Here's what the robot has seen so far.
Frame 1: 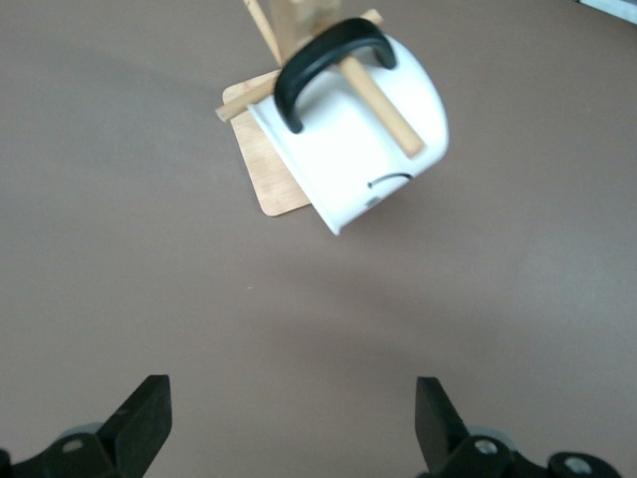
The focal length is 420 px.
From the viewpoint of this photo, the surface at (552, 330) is fifty-two centimetres away.
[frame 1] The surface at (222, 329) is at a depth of fifty-one centimetres.
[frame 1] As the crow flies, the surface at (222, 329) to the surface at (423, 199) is twenty-nine centimetres.
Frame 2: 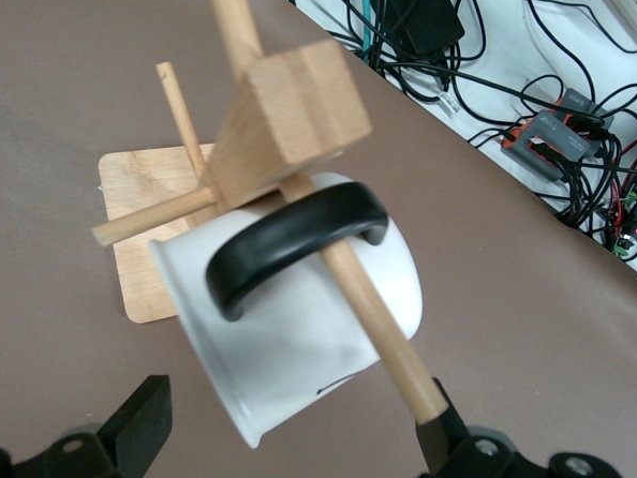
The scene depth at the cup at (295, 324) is fourteen centimetres.
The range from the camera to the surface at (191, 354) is forty-one centimetres.
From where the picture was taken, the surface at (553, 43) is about sixty-one centimetres away.
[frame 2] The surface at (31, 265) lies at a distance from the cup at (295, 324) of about thirty-three centimetres.
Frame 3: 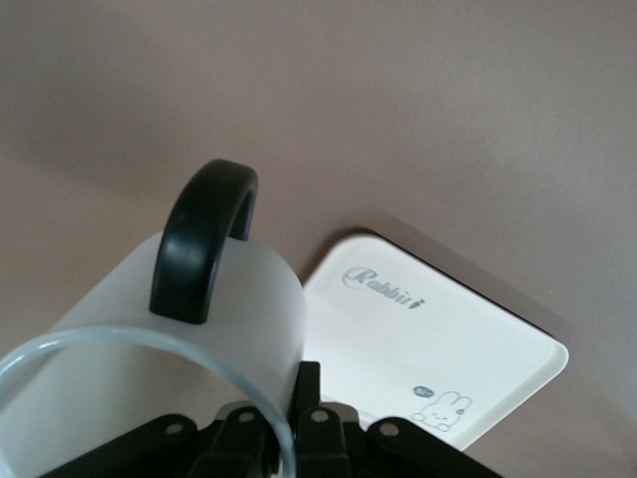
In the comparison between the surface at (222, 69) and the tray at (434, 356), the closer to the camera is the surface at (222, 69).
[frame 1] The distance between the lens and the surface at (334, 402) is fifty-two centimetres.
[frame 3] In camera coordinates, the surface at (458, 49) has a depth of thirty-one centimetres.
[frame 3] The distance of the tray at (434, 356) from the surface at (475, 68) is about twenty-nine centimetres.
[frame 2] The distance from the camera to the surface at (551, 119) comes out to fifty-four centimetres.
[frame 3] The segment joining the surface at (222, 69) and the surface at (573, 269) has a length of thirty-seven centimetres.
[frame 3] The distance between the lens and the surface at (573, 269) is forty-one centimetres.
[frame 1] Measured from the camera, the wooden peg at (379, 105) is nineteen centimetres away.
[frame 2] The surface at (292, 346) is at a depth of fifteen centimetres.
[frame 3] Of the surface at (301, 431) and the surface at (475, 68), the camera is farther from the surface at (475, 68).
